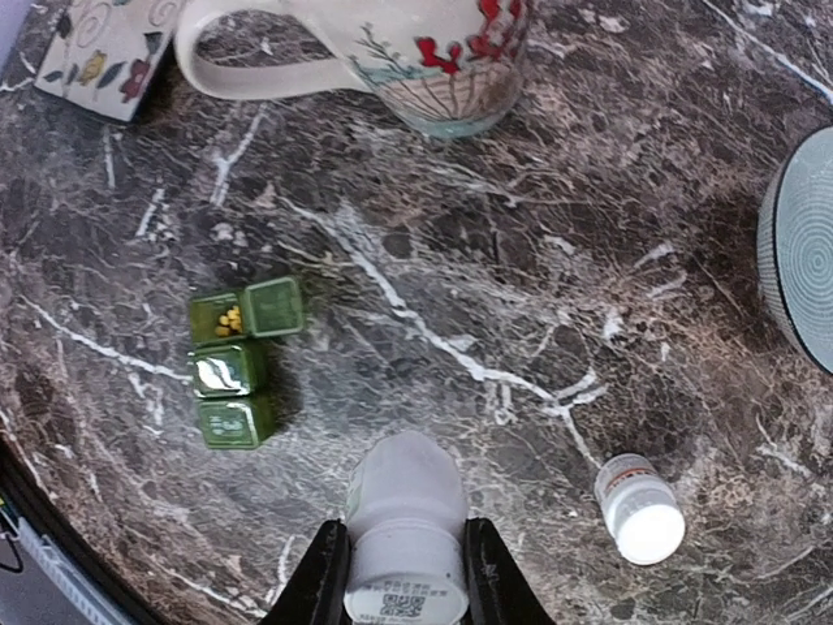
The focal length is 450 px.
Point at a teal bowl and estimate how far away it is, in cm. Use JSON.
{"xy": [788, 280], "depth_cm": 12.6}
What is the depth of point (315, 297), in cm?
23.8
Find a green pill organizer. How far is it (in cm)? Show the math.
Location: (262, 311)
Endpoints: (242, 289), (250, 336)
Size in pixels = √((250 - 242)² + (336 - 289)²) = 48 px
Physical size ≈ 2.6 cm
Distance = focal length × physical size / size in pixels = 450 × 2.6 / 48 = 24.4 cm
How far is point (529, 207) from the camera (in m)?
0.21
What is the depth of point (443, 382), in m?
0.22
